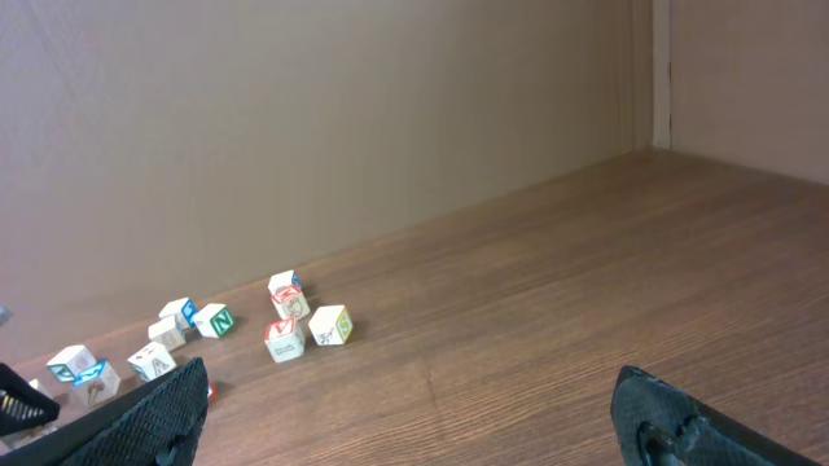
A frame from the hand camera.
Is the pale cube at pixel [329, 324] less than 85 cm away from the gripper tips or not? Write 1 for yes and 0 for no. Answer: 1
